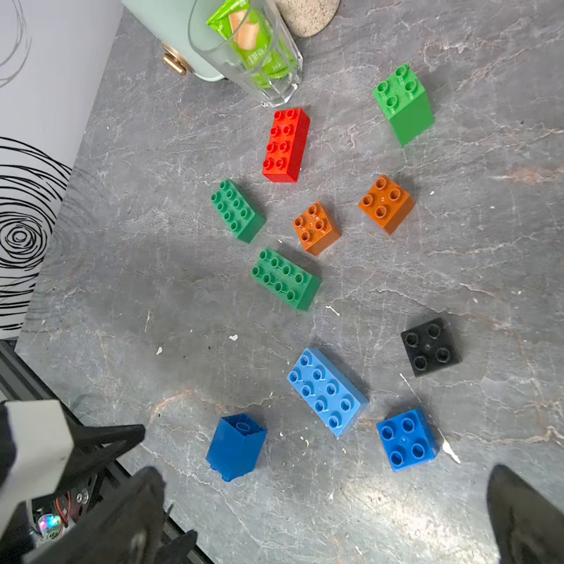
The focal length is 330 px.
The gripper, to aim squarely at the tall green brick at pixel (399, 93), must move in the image up.
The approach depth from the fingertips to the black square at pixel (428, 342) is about 0.132m.
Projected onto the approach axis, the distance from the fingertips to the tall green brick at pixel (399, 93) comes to 0.229m.
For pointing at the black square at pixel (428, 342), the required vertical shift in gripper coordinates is down.
